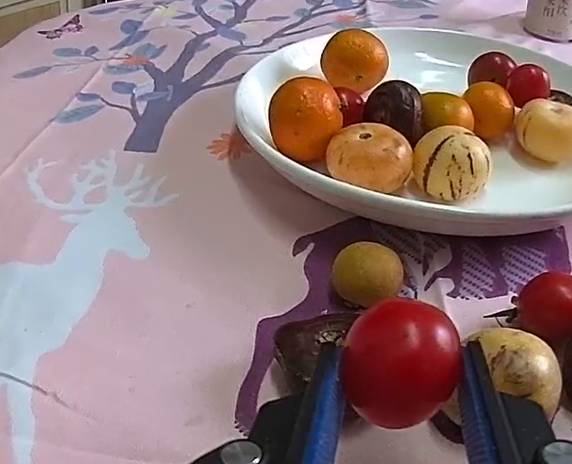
### What distance separates the point at (371, 367) from the camera? (in cm)
10.9 cm.

### Estimate the distance from the camera to the point at (96, 413). (in cm)
17.5 cm.

### Find the depth of the point at (446, 121). (in cm)
27.1 cm.

### From the point at (175, 356), how far is the point at (371, 367)? (in cm)
11.0 cm.

### Which is the more faraway one, the point at (175, 356) or the point at (430, 130)?
The point at (430, 130).

